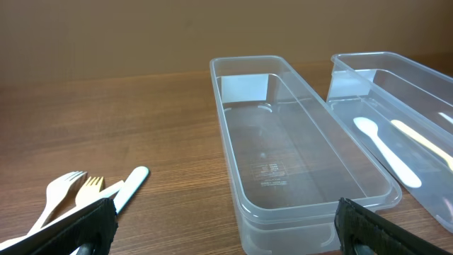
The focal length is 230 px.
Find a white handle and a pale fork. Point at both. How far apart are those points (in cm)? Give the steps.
White handle: pixel (409, 179), depth ≈ 29.6 cm
Pale fork: pixel (66, 183), depth ≈ 29.3 cm
Offset across the image ≈ 44.3 cm
Depth offset = 29.6 - 29.3 = 0.3 cm
Straight-line distance = √(offset across the image² + depth offset²) = √(44.3² + 0.3²) = 44.3 cm
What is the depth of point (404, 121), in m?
0.29
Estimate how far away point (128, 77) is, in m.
0.58
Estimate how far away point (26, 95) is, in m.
0.51
